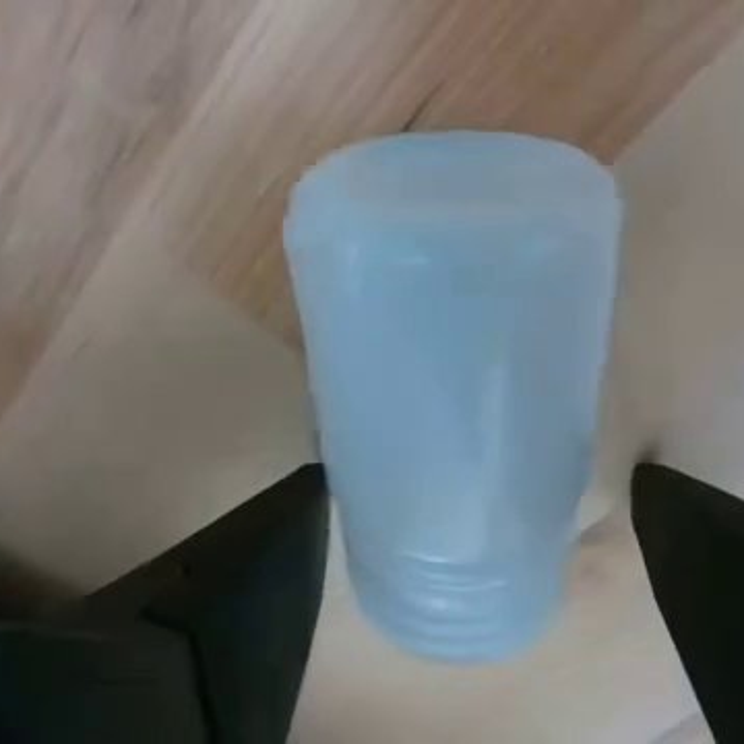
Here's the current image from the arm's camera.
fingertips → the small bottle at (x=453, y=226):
4.8 centimeters
